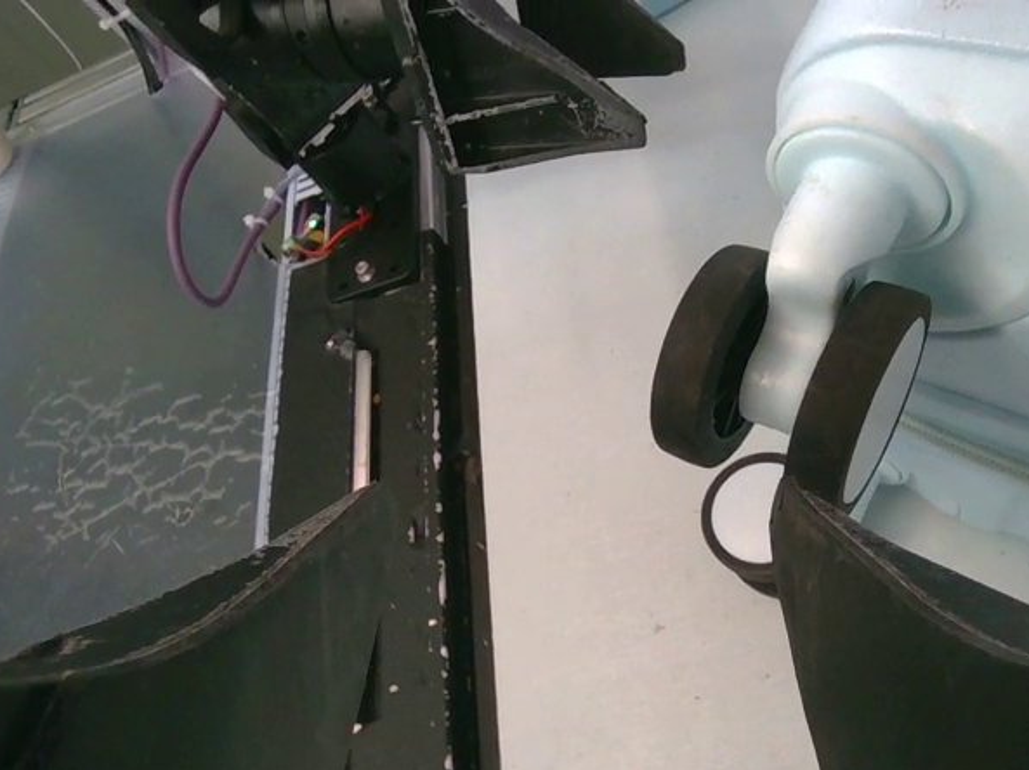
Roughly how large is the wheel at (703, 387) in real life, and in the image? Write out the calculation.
Actual size ~ 5.0 cm
Edge pixels: (694, 463), (722, 250)
Size in pixels = sqrt((722 - 694)**2 + (463 - 250)**2) = 215 px
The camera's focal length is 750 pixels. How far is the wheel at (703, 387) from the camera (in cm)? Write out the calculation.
Depth = focal length * actual size / size in pixels = 750 * 5.0 / 215 = 17.4 cm
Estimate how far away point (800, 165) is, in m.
0.170
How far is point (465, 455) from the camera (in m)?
0.444
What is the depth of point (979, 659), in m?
0.070
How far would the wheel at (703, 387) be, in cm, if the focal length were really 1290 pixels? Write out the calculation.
Depth = focal length * actual size / size in pixels = 1290 * 5.0 / 215 = 30.0 cm
